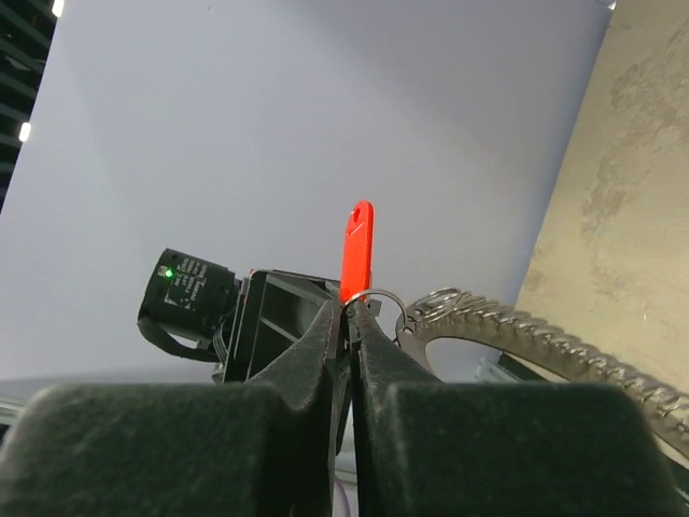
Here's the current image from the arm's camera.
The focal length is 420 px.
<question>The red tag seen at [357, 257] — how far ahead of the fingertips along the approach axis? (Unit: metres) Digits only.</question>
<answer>0.021</answer>
